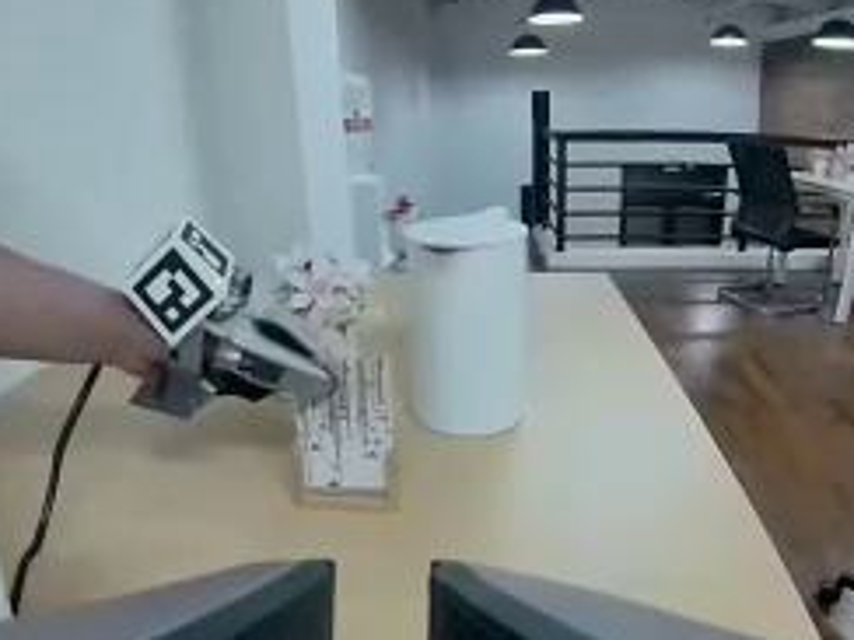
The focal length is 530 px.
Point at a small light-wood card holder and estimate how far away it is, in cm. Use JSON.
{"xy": [344, 484], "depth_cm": 48.8}
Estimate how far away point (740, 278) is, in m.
3.196
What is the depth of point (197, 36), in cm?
135.0
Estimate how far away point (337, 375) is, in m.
0.464
